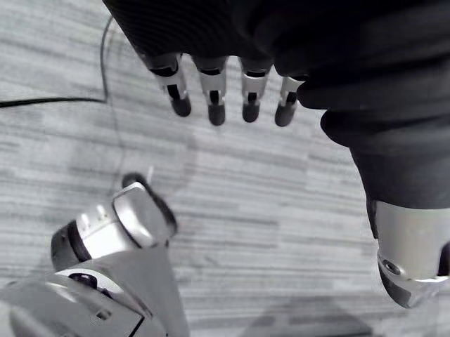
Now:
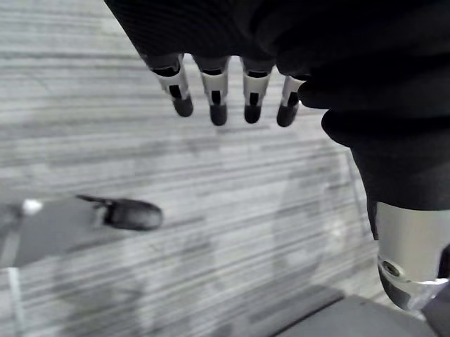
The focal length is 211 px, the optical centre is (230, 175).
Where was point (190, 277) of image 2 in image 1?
[249, 271]
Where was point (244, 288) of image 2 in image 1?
[287, 296]
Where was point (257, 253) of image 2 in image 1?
[306, 272]
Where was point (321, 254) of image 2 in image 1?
[359, 293]
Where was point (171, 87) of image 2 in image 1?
on the gripper
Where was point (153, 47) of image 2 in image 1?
on the gripper
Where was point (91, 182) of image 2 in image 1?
[203, 172]
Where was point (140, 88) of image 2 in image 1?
hidden
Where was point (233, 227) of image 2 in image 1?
[293, 243]
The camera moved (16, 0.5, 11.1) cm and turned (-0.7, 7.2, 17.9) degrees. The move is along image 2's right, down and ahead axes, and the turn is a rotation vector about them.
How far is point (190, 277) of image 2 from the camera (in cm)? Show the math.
Match in image 1: (249, 271)
Lens distortion: small
Corrected for the turn = (249, 271) rotated by (0.7, -7.2, -17.9) degrees = (251, 261)
Parallax in x = 251 − 190 = 61 px
Pixels from centre = 251 − 230 = 21 px
Depth = (focal length × move right − pixels from centre × move ahead) ÷ parallax = (211 × 16 − 21 × 11.1) ÷ 61 = (3376 − 233.1) ÷ 61 = 3142.9 ÷ 61 = 51.5 cm
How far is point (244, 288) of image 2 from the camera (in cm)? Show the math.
Match in image 1: (287, 296)
Lens distortion: small
Corrected for the turn = (287, 296) rotated by (0.7, -7.2, -17.9) degrees = (292, 270)
Parallax in x = 292 − 244 = 48 px
Pixels from centre = 292 − 230 = 62 px
Depth = (focal length × move right − pixels from centre × move ahead) ÷ parallax = (211 × 16 − 62 × 11.1) ÷ 48 = (3376 − 688.2) ÷ 48 = 2687.8 ÷ 48 = 56.0 cm
